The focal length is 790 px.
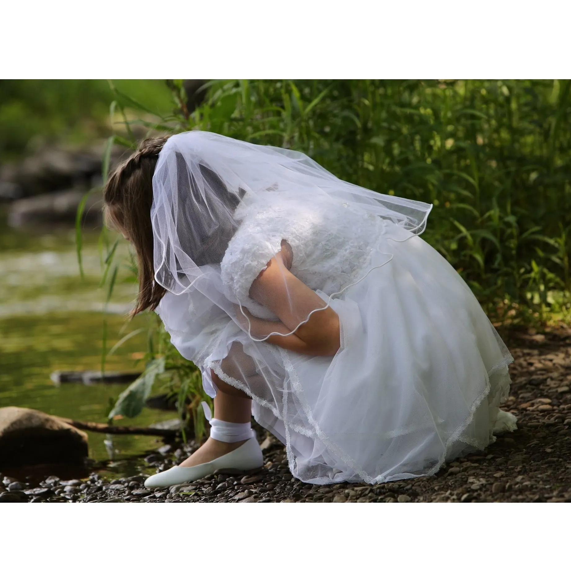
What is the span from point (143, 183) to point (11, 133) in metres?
15.3

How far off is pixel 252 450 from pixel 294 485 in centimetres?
24

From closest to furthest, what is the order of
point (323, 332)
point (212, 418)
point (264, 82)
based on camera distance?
point (323, 332), point (212, 418), point (264, 82)

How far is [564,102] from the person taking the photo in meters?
3.42

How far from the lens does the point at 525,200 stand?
3.56 meters

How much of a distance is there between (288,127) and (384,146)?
1.68ft

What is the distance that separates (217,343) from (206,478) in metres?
0.45

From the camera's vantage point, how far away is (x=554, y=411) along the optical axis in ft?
8.03

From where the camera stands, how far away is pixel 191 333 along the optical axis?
2.12 metres

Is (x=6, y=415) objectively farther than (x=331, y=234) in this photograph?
Yes

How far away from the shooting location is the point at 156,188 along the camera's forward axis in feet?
6.85

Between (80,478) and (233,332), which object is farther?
(80,478)

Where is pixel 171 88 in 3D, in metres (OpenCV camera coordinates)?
(-0.41, -0.71, 2.85)

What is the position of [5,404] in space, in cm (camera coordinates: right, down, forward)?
(-116, 49, 328)

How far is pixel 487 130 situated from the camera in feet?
11.9

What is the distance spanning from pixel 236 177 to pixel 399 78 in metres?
1.30

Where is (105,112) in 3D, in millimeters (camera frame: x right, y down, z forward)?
(-3922, -3766, 17277)

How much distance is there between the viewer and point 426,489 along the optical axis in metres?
1.87

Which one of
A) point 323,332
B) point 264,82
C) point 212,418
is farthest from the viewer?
point 264,82

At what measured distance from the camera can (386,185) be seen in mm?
3136

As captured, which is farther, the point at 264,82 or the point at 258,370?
the point at 264,82

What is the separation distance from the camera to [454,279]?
2.13m

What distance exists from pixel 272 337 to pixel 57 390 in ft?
5.96
